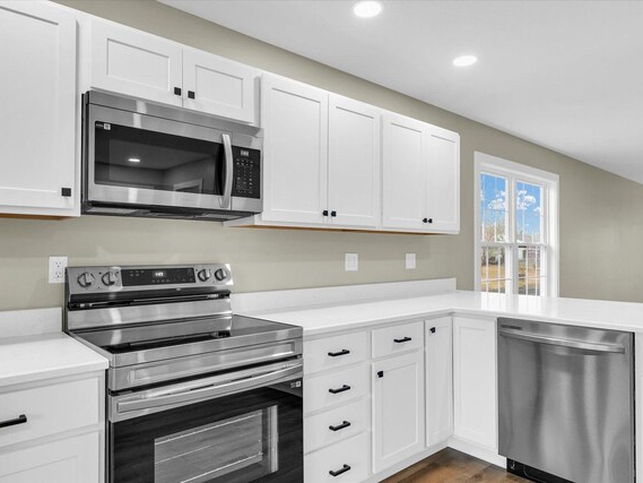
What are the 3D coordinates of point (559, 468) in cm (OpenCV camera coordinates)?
(124, 118, 245)

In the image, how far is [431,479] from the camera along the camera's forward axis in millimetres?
2646

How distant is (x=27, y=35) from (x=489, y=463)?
3.17 metres

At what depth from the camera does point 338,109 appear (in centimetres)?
273

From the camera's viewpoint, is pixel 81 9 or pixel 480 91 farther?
pixel 480 91

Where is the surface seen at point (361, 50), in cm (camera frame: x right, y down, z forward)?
(25, -120, 293)

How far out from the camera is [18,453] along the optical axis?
4.38 ft

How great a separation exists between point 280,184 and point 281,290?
70cm

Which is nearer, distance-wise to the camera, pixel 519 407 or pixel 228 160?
pixel 228 160

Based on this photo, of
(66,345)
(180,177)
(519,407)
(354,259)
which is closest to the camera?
(66,345)

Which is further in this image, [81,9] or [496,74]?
[496,74]

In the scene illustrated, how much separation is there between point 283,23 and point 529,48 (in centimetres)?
153

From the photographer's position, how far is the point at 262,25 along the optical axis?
2595 millimetres

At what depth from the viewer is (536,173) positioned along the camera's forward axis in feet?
17.3

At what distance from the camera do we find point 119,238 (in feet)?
7.15

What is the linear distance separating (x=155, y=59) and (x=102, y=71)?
24 cm

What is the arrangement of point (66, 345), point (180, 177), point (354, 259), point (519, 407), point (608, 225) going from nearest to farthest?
point (66, 345)
point (180, 177)
point (519, 407)
point (354, 259)
point (608, 225)

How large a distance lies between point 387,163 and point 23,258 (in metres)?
2.09

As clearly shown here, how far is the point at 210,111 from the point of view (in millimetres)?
2148

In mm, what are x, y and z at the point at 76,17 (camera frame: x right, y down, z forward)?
(-937, -854, 1757)

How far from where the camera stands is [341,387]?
224cm

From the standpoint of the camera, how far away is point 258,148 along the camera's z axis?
2273 millimetres

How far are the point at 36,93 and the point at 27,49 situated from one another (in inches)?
6.1
